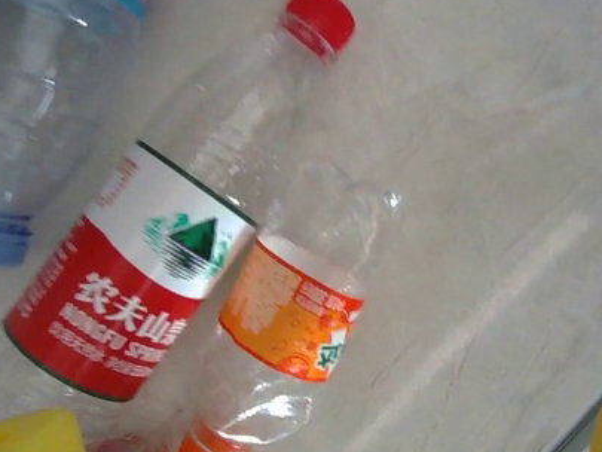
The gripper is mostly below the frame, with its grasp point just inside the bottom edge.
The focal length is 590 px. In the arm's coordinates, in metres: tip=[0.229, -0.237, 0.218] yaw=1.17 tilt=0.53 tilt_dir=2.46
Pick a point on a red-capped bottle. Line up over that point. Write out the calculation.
Red-capped bottle: at (164, 278)
Where the gripper would land: (276, 324)
Gap right in the picture ≈ -0.043 m
Gap up in the picture ≈ 0.020 m
Picture right, in the arm's axes = (cos(yaw), sin(yaw)) = (cos(1.17), sin(1.17)) = (0.390, 0.921)
Picture up, in the arm's axes = (-sin(yaw), cos(yaw)) = (-0.921, 0.390)
Move = gap right × picture right + gap up × picture up = -0.043 × (0.390, 0.921) + 0.020 × (-0.921, 0.390) = (-0.035, -0.032) m
New position = tip + move = (0.229, -0.237) + (-0.035, -0.032) = (0.194, -0.269) m
Distance to move = √((-0.035)² + (-0.032)²) = 0.047 m
Already lined up (within 0.02 m)? 0.047 ≥ 0.02, so no
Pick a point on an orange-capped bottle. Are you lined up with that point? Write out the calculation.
Orange-capped bottle: at (289, 323)
Where the gripper would land: (276, 324)
Gap right in the picture ≈ 0.005 m
Gap up in the picture ≈ 0.000 m
Picture right, in the arm's axes = (cos(yaw), sin(yaw)) = (cos(1.17), sin(1.17)) = (0.390, 0.921)
Picture up, in the arm's axes = (-sin(yaw), cos(yaw)) = (-0.921, 0.390)
Move = gap right × picture right + gap up × picture up = 0.005 × (0.390, 0.921) + 0.000 × (-0.921, 0.390) = (0.002, 0.005) m
New position = tip + move = (0.229, -0.237) + (0.002, 0.005) = (0.231, -0.232) m
Distance to move = √(0.002² + 0.005²) = 0.005 m
Lined up (within 0.02 m)? 0.005 < 0.02, so yes
